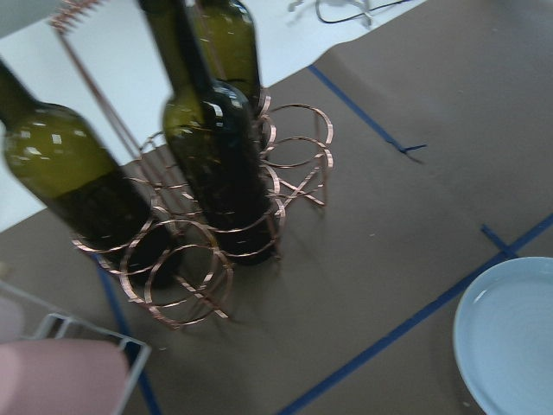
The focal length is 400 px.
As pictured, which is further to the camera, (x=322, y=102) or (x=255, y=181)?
(x=322, y=102)

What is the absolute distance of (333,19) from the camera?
884 millimetres

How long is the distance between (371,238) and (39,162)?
1.148ft

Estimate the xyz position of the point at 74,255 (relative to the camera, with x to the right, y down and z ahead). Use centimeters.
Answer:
(-26.7, 6.0, 53.0)

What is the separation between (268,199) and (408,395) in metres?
0.24

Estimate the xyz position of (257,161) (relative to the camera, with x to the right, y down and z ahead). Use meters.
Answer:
(-0.018, -0.045, 0.371)

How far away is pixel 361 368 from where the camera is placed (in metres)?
0.41

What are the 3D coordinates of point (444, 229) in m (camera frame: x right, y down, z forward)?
(0.198, 0.023, 0.474)

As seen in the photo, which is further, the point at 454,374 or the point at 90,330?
the point at 90,330

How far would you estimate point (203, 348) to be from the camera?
1.458 feet

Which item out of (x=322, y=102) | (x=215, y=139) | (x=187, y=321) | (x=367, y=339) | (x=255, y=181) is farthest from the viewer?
(x=322, y=102)

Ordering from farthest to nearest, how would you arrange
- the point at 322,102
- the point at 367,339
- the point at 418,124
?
the point at 322,102 → the point at 418,124 → the point at 367,339

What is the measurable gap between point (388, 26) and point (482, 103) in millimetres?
214

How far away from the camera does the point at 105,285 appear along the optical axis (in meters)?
0.50

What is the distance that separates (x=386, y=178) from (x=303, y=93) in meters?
0.20

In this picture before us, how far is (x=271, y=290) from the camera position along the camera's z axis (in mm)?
467

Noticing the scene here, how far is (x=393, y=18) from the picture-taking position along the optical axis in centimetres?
67.4

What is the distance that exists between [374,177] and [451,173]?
0.313ft

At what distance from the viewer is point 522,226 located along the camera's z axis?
0.46 m

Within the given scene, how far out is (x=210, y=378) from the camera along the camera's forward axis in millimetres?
428

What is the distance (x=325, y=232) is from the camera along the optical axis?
49.3 centimetres

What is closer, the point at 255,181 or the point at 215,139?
the point at 215,139

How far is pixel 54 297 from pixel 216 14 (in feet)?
1.28
